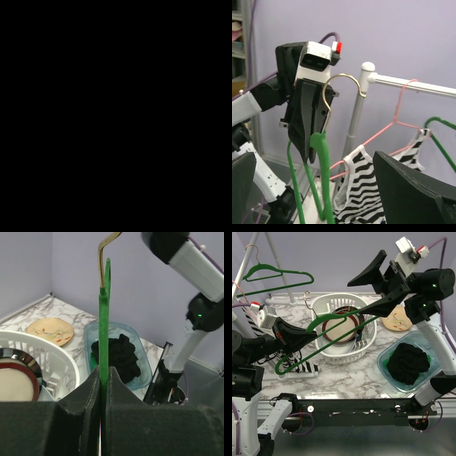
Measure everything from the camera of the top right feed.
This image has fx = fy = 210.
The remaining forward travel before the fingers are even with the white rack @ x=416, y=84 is 0.276 meters.
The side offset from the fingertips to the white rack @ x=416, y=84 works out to 0.213 meters to the right.
